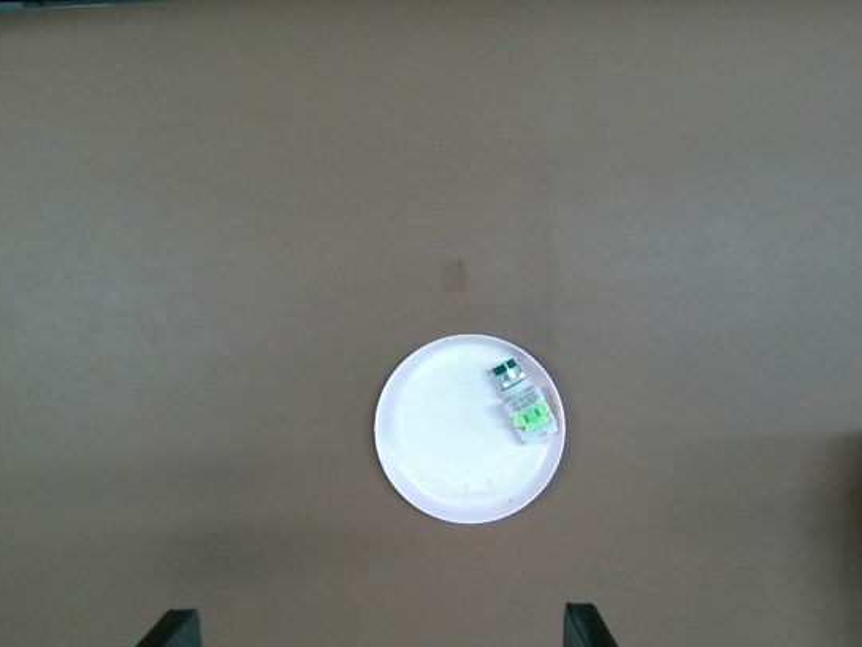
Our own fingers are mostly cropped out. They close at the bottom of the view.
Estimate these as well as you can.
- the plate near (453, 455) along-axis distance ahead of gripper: 0.439 metres
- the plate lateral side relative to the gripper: Right
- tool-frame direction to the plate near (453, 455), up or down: Down
